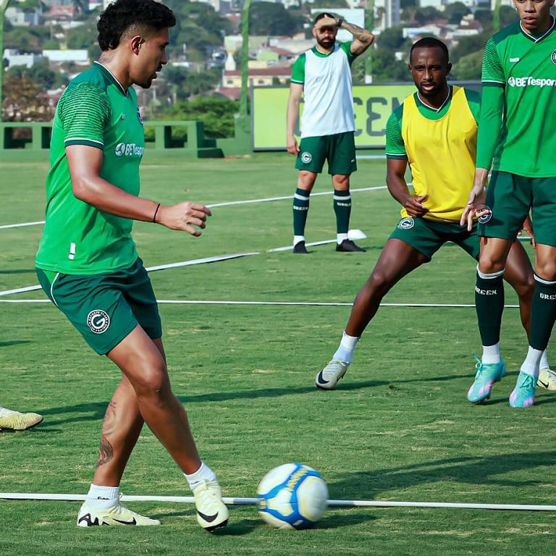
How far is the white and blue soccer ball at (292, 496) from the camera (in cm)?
880.6
